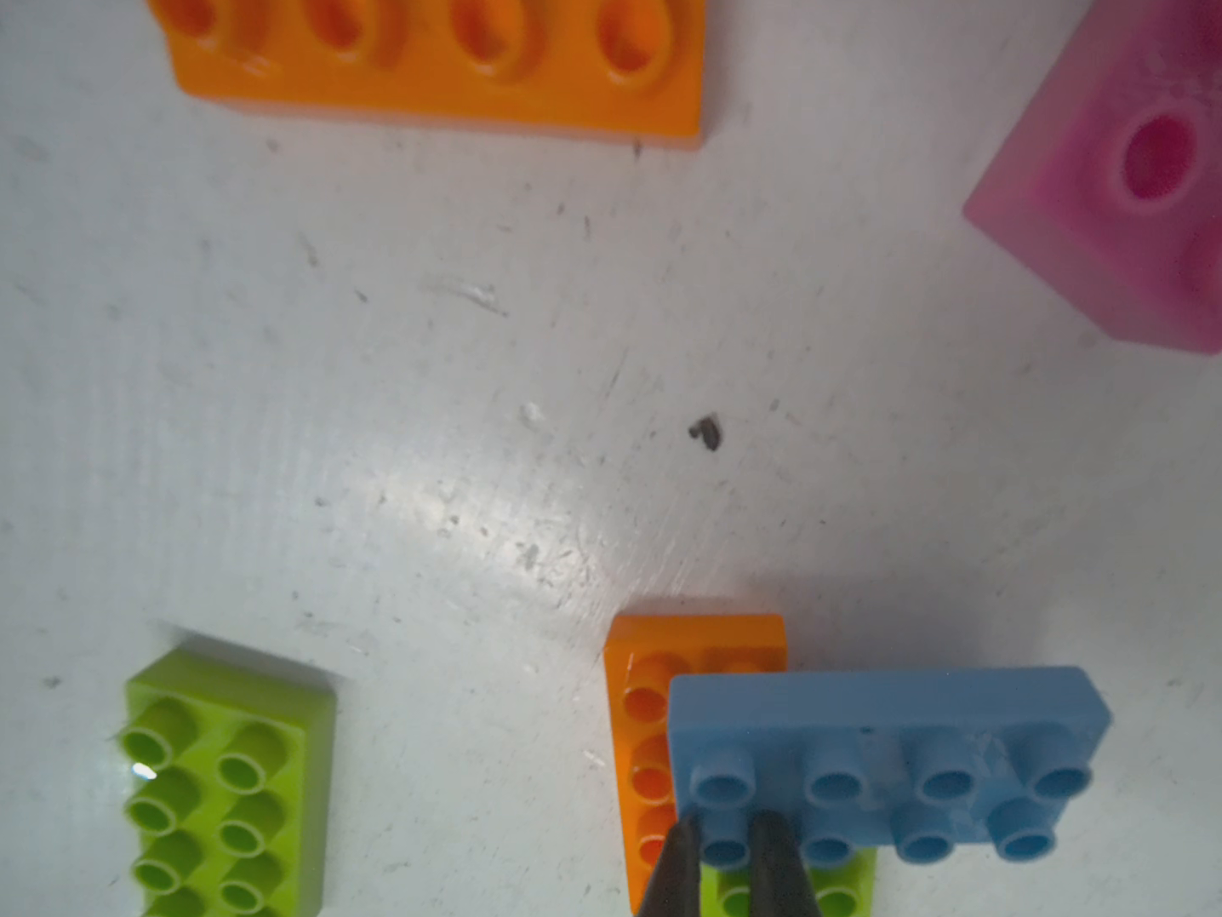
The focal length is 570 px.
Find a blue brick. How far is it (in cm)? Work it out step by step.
Position in the image: (921, 763)
Edges: (672, 773), (1088, 763)
Span in the image = √((1088 - 672)² + (773 - 763)²) = 416 px
Real span ≈ 6.4 cm
Depth = focal length · real span / span in the image = 570 · 6.4 / 416 = 8.8 cm
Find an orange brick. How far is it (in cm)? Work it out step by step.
Position in the image: (552, 57)
Edges: (173, 64), (702, 64)
Span in the image = 702 - 173 = 529 px
Real span ≈ 6.5 cm
Depth = focal length · real span / span in the image = 570 · 6.5 / 529 = 7.0 cm
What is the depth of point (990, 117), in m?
0.077
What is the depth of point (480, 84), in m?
0.069
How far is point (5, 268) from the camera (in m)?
0.087
